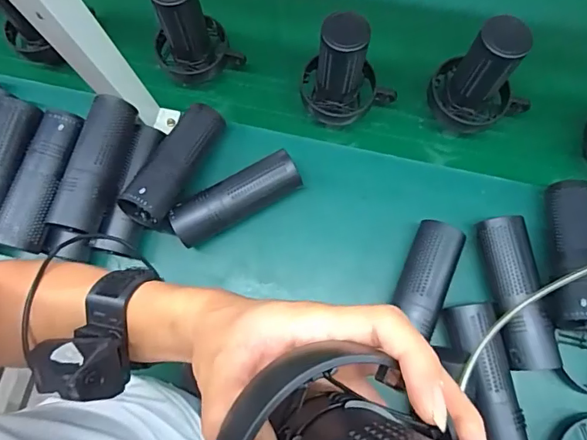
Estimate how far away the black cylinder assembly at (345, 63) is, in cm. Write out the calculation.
Edge pixels: (325, 18), (363, 115)
True span ≈ 12.9 cm
Span in pixels = √((363 − 325)² + (115 − 18)²) = 104 px
Focal length ≈ 460 px
Depth = focal length × true span ÷ span in pixels = 460 × 12.9 ÷ 104 = 57.1 cm
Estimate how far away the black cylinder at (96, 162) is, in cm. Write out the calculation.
Edge pixels: (118, 97), (60, 244)
True span ≈ 18.5 cm
Span in pixels = √((118 − 60)² + (244 − 97)²) = 158 px
Depth = focal length × true span ÷ span in pixels = 460 × 18.5 ÷ 158 = 53.9 cm
